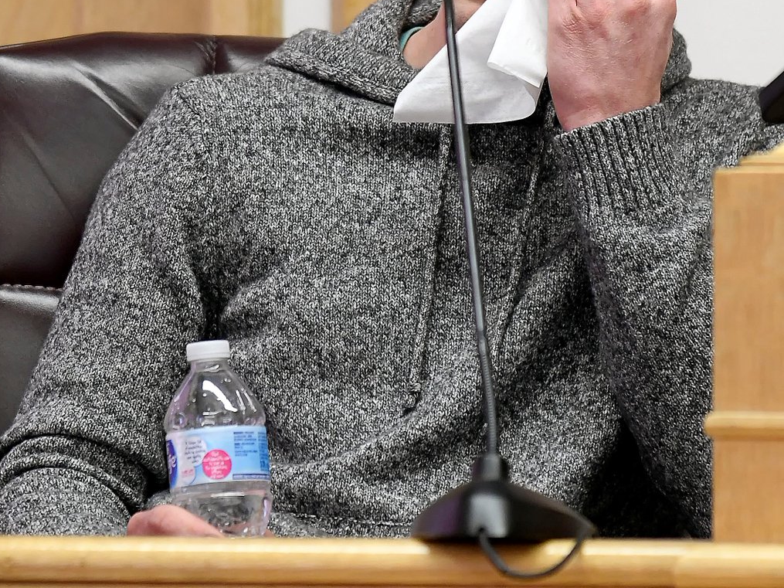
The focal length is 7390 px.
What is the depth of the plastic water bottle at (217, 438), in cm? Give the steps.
Edges: (209, 340), (226, 534)
Physical size ≈ 12.4 cm
Size in the image = √((226 − 209)² + (534 − 340)²) = 195 px
Distance from the camera = focal length × physical size ÷ size in the image = 7390 × 12.4 ÷ 195 = 469.9 cm
